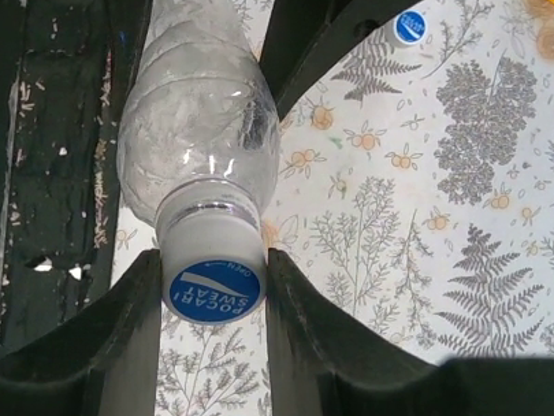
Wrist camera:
(1) How far is pixel (484, 241) from where the picture was taken? (in cm)
Solution: 48.4 centimetres
(2) Looking at this photo, is pixel (357, 32) farther from the camera than pixel (75, 331)? (Y/N)
Solution: Y
(3) I want to know how far pixel (530, 288) is from the camera. (in cm)
Solution: 49.6 centimetres
(4) Check which of pixel (274, 39) and pixel (286, 316) is farther from the camera.
Solution: Pixel (274, 39)
(5) Is the separation between pixel (494, 300) and the camera under 32 centimetres? (Y/N)
Solution: N
(6) Quick check: how far is pixel (357, 32) from pixel (484, 241)? (in cm)
Solution: 34.4 centimetres
